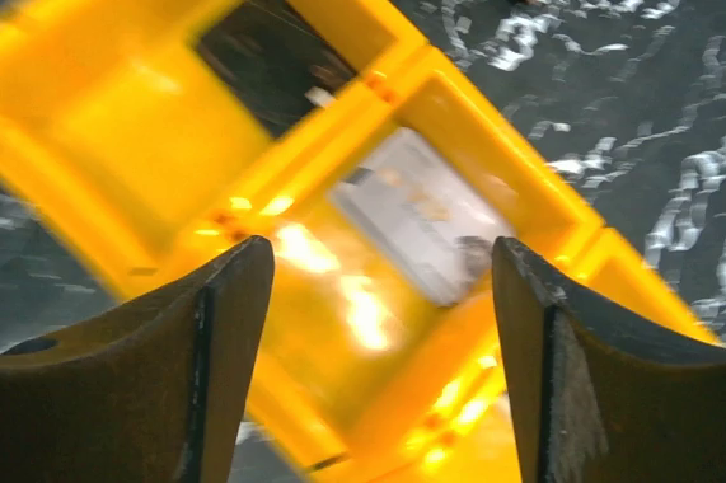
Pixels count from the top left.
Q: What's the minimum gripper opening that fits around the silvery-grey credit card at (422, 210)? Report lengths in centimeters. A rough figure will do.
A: 6 centimetres
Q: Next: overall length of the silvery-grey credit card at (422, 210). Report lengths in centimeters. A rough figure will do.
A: 9 centimetres
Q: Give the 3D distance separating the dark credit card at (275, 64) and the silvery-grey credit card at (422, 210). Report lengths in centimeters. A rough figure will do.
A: 12 centimetres
